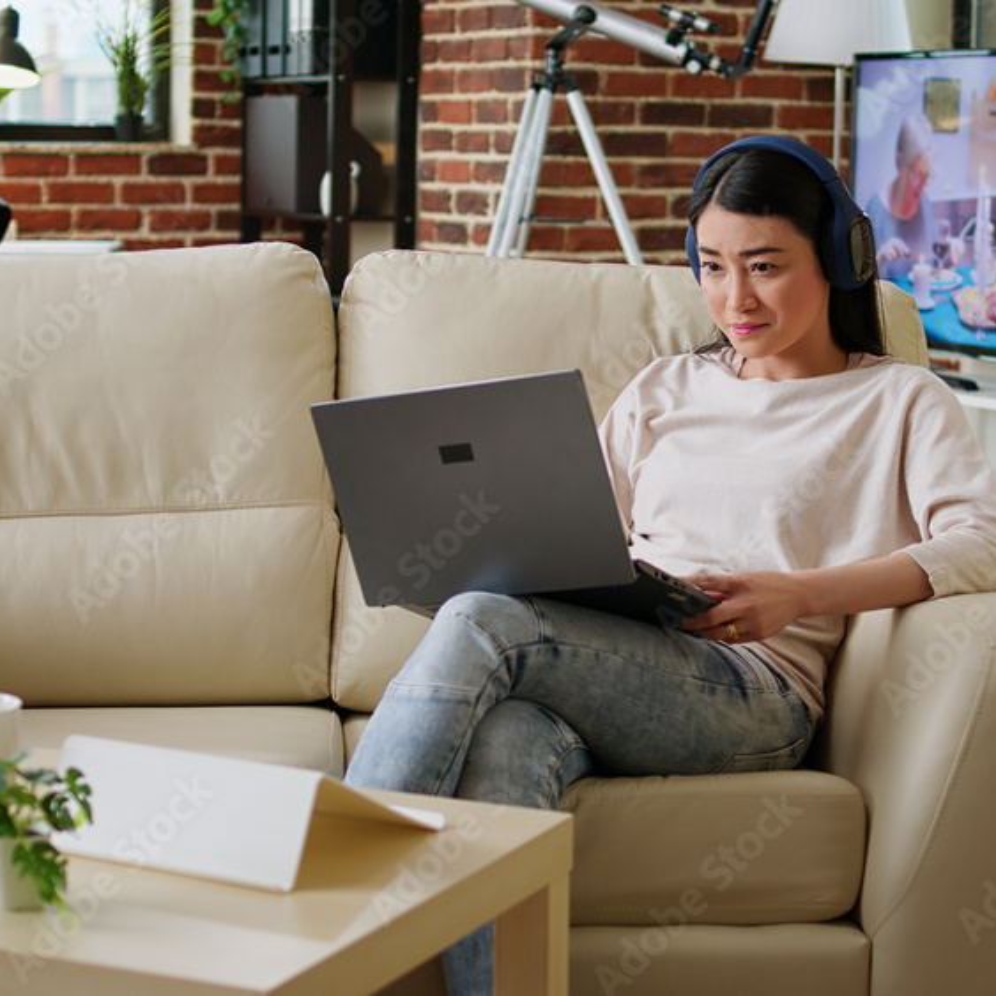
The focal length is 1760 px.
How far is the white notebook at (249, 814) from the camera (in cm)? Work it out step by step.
Edges: (57, 763), (445, 827)
Actual span ≈ 28.0 cm
Apparent span = √((445 - 57)² + (827 - 763)²) = 393 px
Distance from the camera = focal length · actual span / apparent span = 1760 · 28.0 / 393 = 125.4 cm
